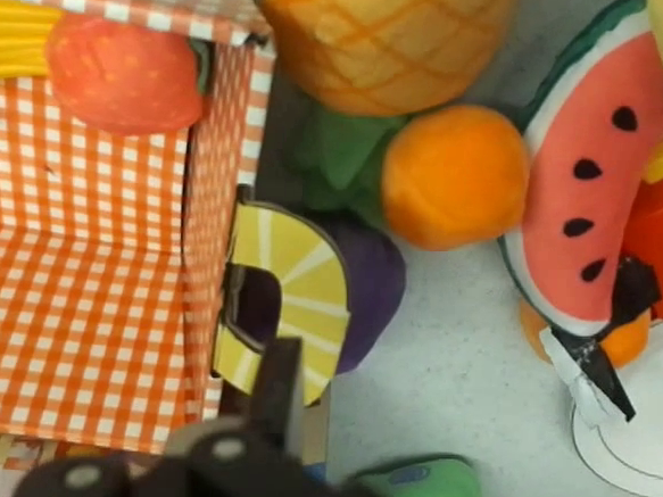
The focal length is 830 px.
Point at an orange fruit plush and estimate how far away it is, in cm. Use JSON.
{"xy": [122, 65], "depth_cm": 27.3}
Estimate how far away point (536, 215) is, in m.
0.308
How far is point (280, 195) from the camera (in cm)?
36.0
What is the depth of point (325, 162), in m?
0.324
